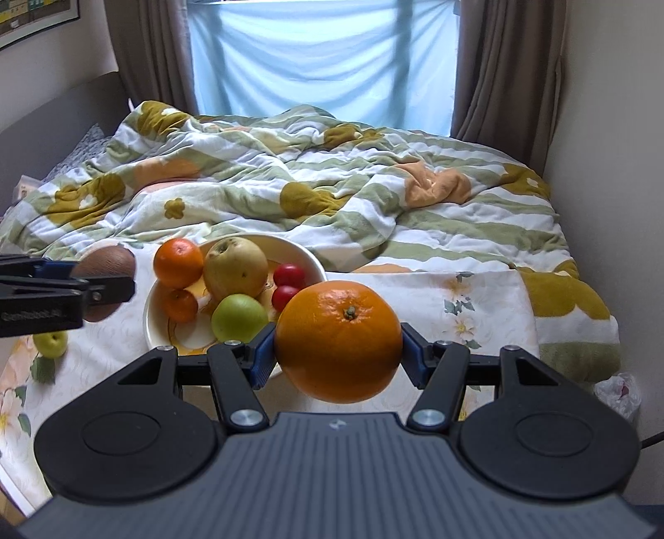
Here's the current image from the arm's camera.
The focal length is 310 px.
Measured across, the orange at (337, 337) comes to 4.8 centimeters.
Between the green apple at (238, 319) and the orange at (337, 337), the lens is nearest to the orange.
